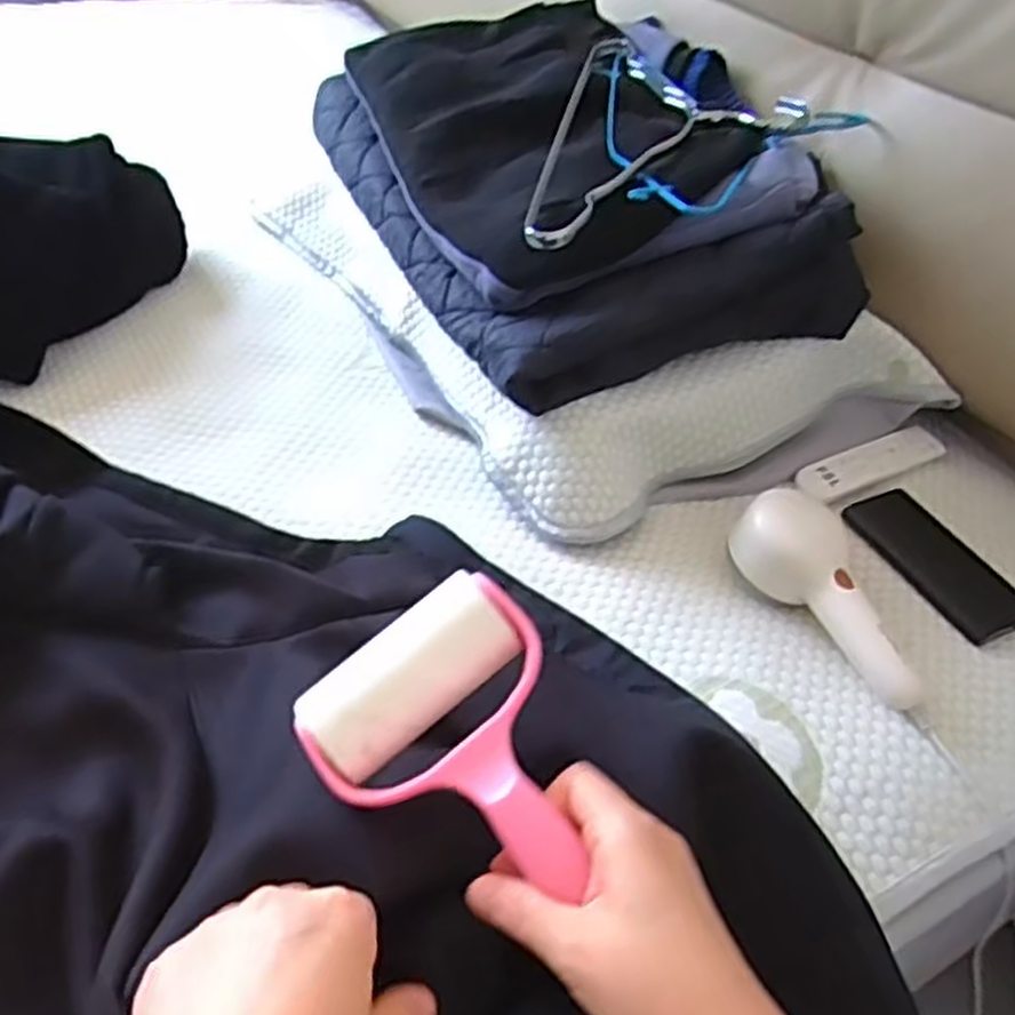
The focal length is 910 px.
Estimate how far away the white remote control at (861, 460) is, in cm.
78.4
